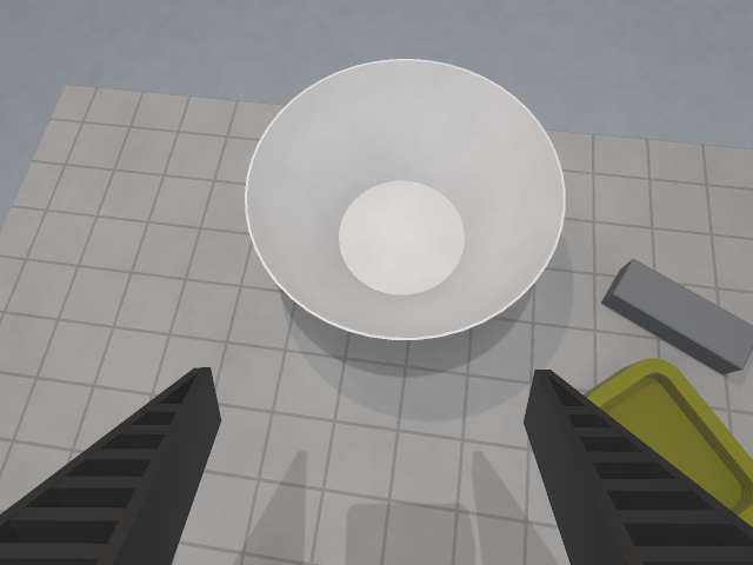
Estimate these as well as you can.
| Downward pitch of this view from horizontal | 70° |
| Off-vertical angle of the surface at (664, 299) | 90° |
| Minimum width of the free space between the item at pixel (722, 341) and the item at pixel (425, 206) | 59 mm |
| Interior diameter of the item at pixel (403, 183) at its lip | 145 mm |
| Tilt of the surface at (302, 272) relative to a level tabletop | 57° |
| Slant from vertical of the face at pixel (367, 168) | 36° |
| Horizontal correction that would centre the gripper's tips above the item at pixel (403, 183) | 105 mm |
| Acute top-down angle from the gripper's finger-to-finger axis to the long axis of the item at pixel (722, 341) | 35° |
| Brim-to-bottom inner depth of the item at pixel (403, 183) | 55 mm |
